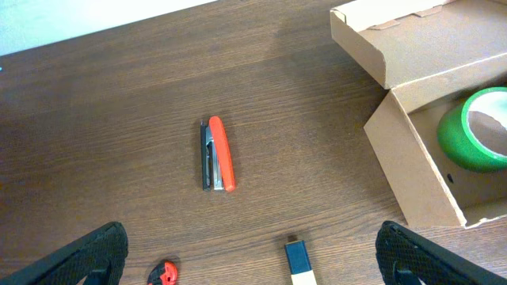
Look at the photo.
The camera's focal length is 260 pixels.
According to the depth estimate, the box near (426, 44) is 29.3 centimetres from the camera.
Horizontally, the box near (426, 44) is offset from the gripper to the right.
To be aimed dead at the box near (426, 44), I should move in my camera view up.
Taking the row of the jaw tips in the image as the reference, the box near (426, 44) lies above it.
